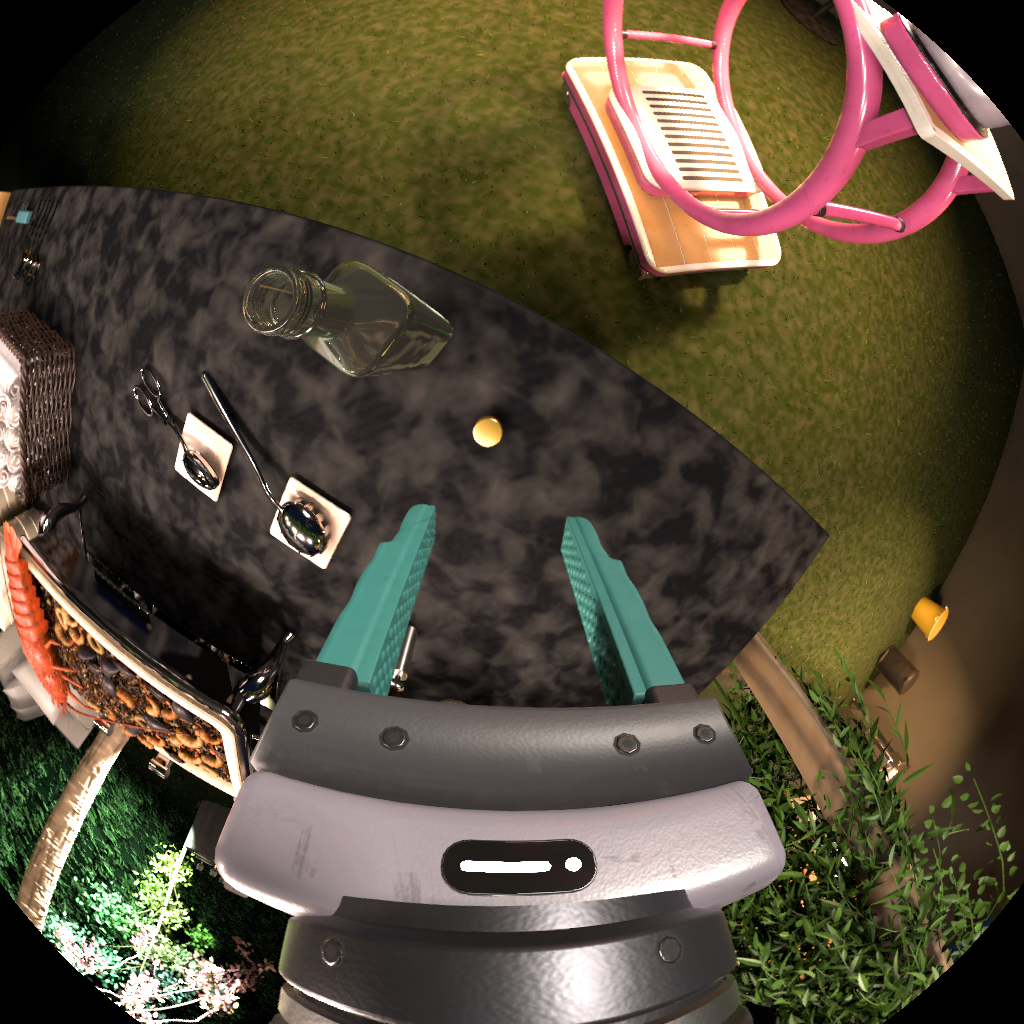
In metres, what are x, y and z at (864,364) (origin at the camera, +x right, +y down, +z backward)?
(1.539, -0.644, -1.064)

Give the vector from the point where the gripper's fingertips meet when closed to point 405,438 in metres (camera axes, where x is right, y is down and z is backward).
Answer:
(-0.115, -0.090, -0.247)

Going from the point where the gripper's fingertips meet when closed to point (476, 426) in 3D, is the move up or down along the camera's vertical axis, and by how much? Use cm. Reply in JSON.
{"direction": "up", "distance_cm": 9.7}

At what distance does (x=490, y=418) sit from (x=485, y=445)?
1.17 inches

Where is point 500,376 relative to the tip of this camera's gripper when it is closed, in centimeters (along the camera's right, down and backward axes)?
(-0.7, -15.3, -22.5)

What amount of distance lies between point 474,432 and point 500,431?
28 mm

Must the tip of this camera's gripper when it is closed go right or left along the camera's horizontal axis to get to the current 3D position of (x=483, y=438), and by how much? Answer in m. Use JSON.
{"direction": "left", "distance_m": 0.025}

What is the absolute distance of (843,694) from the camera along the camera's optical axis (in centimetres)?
199.5

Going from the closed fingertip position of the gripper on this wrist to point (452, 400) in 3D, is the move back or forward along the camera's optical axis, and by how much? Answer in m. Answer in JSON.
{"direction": "forward", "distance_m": 0.233}

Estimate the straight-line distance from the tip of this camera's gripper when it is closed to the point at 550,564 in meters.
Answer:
0.327

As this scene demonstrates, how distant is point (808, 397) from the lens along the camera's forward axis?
113.2 cm

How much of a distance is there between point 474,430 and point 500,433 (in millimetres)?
28

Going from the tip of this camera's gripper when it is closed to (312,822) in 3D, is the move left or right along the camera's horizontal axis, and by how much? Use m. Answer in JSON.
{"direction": "left", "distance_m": 0.020}

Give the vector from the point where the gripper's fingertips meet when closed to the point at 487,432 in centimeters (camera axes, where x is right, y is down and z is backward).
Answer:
(-2.1, -9.1, -22.8)

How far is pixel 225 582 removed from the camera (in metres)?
0.485

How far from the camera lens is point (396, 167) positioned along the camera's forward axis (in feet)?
2.661

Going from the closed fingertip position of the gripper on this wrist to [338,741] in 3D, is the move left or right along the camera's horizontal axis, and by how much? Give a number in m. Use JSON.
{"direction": "left", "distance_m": 0.021}

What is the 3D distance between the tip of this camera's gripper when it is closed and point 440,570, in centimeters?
33.4

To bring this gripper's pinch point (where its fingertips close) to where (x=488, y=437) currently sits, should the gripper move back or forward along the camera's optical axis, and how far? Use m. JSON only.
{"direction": "forward", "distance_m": 0.230}

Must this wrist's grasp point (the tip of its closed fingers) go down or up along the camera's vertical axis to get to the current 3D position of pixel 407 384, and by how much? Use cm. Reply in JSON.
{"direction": "up", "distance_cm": 14.7}
